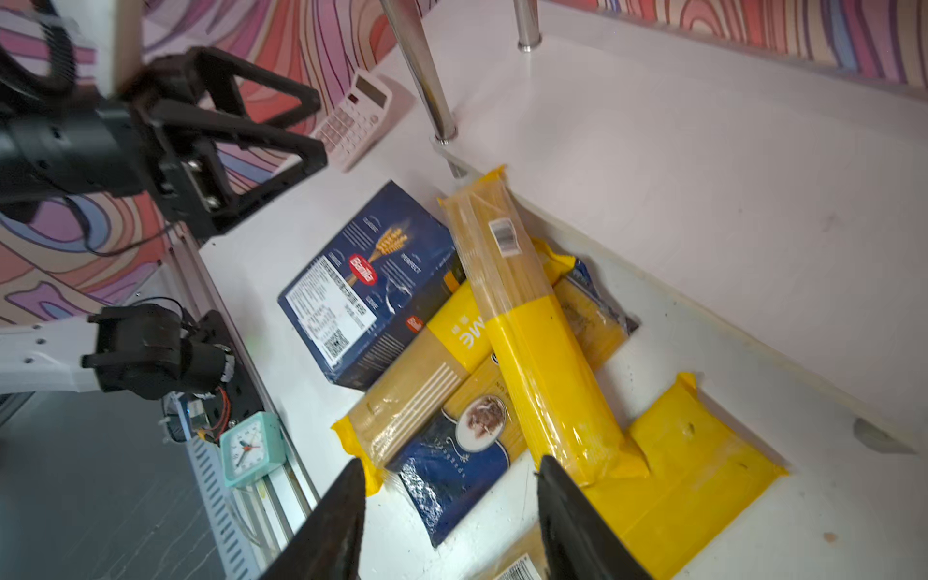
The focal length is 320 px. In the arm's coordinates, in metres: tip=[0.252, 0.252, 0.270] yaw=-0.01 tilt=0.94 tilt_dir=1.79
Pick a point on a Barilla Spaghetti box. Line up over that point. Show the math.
Barilla Spaghetti box: pixel (384, 274)
Where the gripper would land: (517, 456)
Error right in the picture ≈ -0.120 m
Error up in the picture ≈ 0.169 m
Picture right, in the arm's axes = (cos(yaw), sin(yaw)) = (cos(-0.01), sin(-0.01)) = (1.000, -0.010)
Picture up, in the arm's axes = (-sin(yaw), cos(yaw)) = (0.010, 1.000)
Move = error right * picture right + error up * picture up = -0.120 * (1.000, -0.010) + 0.169 * (0.010, 1.000) = (-0.118, 0.170) m
Target = tip + move = (0.252, 0.252) + (-0.118, 0.170) = (0.134, 0.422) m
Length of the move = sqrt((-0.118)^2 + 0.170^2) = 0.207 m
Lined up already (within 0.02 m)? 0.207 >= 0.02, so no
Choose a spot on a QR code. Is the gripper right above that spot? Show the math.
QR code: pixel (500, 226)
Where the gripper would land: (517, 456)
Error right in the picture ≈ 0.010 m, after correcting for the viewing angle (in raw pixels, the point is left of the landing spot)
Error up in the picture ≈ 0.192 m
Picture right, in the arm's axes = (cos(yaw), sin(yaw)) = (cos(-0.01), sin(-0.01)) = (1.000, -0.010)
Picture up, in the arm's axes = (-sin(yaw), cos(yaw)) = (0.010, 1.000)
Move = error right * picture right + error up * picture up = 0.010 * (1.000, -0.010) + 0.192 * (0.010, 1.000) = (0.012, 0.192) m
Target = tip + move = (0.252, 0.252) + (0.012, 0.192) = (0.264, 0.444) m
Length of the move = sqrt(0.012^2 + 0.192^2) = 0.192 m
Lined up (within 0.02 m)? 0.192 >= 0.02, so no
